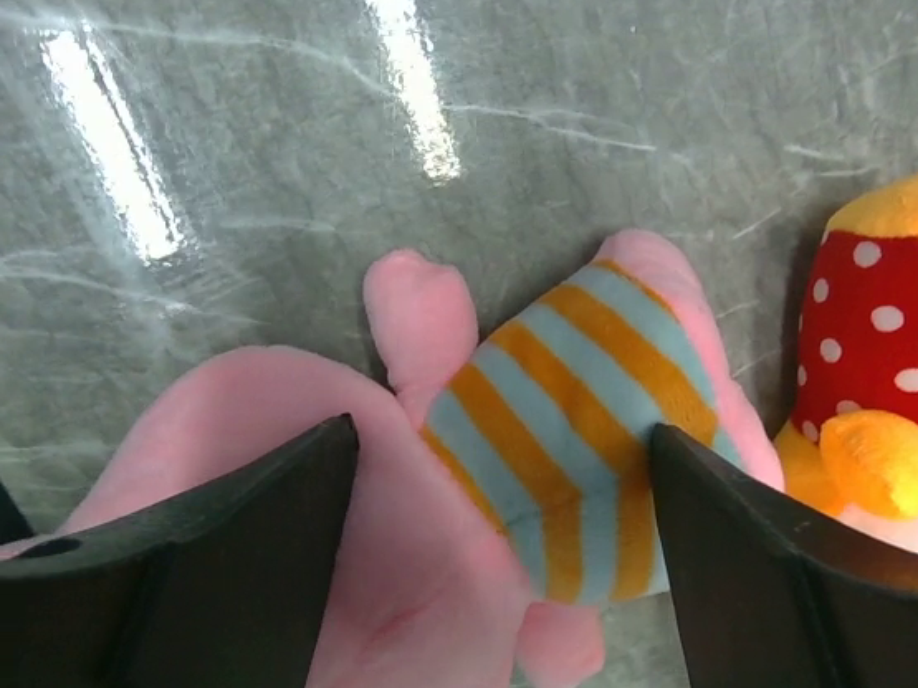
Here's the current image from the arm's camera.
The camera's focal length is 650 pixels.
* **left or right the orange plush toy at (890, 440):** right
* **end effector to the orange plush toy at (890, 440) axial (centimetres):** 1.2
